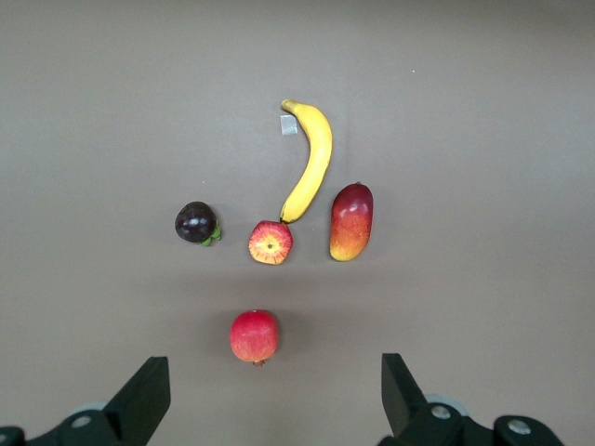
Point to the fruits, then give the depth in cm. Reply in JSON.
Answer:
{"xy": [254, 335], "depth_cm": 53.7}

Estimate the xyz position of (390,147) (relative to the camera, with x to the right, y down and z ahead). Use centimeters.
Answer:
(14.4, -12.8, 57.8)

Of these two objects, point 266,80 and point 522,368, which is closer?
point 266,80

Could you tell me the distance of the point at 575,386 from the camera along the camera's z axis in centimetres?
63.3

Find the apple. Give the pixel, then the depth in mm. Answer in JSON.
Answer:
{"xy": [271, 242], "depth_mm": 530}

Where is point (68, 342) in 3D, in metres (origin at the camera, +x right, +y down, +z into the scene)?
(-0.385, 0.192, 0.592)

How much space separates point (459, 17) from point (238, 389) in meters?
0.707

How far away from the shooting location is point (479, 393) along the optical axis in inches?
24.72

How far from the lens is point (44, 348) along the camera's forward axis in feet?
1.942

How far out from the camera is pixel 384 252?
0.596m

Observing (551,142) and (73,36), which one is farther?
(551,142)

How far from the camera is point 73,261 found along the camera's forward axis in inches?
22.78

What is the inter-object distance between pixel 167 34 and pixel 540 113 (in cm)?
60.5

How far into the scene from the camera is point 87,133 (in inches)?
21.99

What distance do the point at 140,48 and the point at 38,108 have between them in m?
0.183

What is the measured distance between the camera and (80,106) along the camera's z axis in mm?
554

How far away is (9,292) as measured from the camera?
0.580 metres

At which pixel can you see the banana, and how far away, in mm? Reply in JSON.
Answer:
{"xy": [310, 163], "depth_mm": 547}

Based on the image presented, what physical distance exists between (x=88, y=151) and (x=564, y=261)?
2.637 ft
